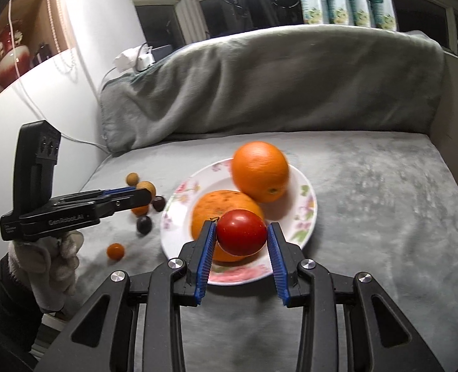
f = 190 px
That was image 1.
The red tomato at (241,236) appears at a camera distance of 11.3 cm.
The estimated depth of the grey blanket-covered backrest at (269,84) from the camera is 29.0 cm.
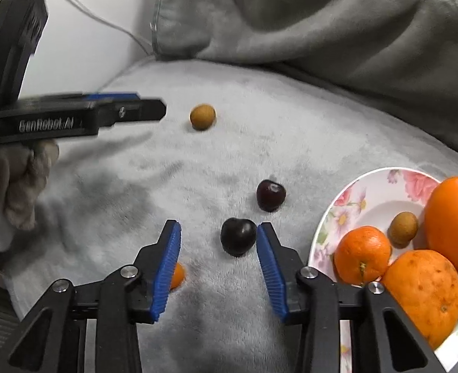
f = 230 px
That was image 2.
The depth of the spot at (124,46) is 34.4 cm.
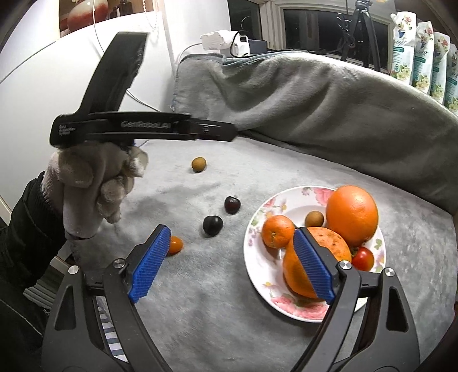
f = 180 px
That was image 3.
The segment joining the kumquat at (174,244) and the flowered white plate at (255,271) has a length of 10.5 cm.
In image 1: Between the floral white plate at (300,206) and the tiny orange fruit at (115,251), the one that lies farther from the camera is the tiny orange fruit.
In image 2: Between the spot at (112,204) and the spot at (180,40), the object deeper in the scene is the spot at (180,40).
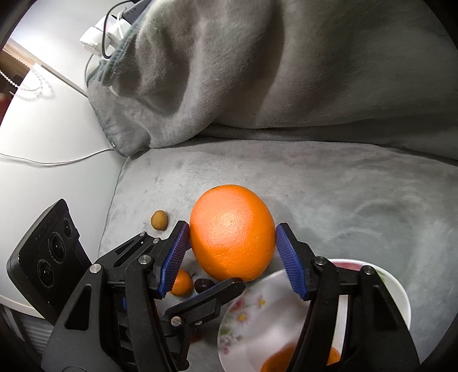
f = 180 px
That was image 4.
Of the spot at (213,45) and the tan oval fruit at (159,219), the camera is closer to the spot at (213,45).
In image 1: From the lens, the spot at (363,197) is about 19.6 cm away.
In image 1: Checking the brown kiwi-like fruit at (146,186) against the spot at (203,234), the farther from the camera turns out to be the brown kiwi-like fruit at (146,186).
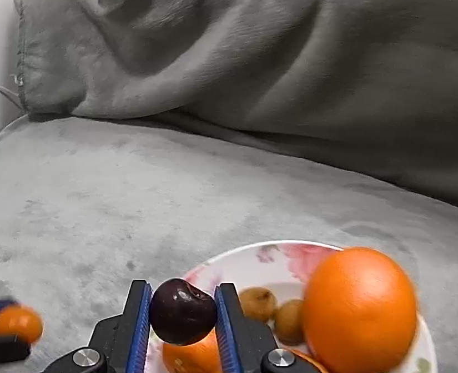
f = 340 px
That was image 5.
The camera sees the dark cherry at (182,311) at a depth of 11.0 cm.
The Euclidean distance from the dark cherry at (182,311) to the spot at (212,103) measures 26.4 cm.
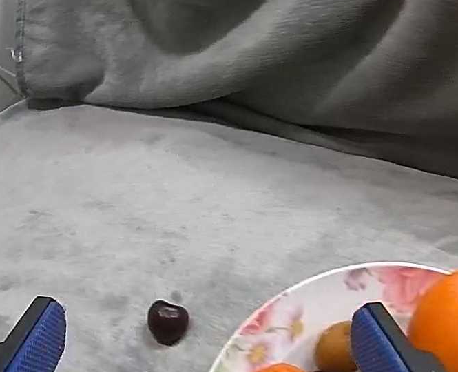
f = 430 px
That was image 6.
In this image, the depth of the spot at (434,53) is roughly 24.3 cm.
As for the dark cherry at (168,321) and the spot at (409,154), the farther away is the spot at (409,154).
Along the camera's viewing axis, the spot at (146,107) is 40.5 cm out.
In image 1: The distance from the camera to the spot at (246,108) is 33.7 cm.
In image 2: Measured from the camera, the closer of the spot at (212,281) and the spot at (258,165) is the spot at (212,281).
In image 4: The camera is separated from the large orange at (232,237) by 10.3 cm.
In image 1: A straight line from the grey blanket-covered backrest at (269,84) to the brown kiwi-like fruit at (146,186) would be 25.1 cm long.
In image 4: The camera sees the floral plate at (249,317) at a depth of 12.6 cm.
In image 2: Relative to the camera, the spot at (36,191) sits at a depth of 14.5 cm.
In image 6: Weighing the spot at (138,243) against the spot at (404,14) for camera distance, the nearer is the spot at (404,14).
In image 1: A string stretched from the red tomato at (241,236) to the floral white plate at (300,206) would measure 10.8 cm.
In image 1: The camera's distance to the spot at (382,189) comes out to 19.1 cm.
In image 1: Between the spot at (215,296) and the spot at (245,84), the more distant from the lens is the spot at (245,84).
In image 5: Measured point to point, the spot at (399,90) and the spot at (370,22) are 5.8 cm apart.
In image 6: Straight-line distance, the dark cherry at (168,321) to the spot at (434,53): 23.3 cm.
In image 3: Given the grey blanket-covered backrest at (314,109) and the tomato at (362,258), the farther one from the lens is the grey blanket-covered backrest.
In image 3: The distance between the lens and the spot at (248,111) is 36.4 cm.
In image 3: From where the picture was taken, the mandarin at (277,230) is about 17.3 cm away.
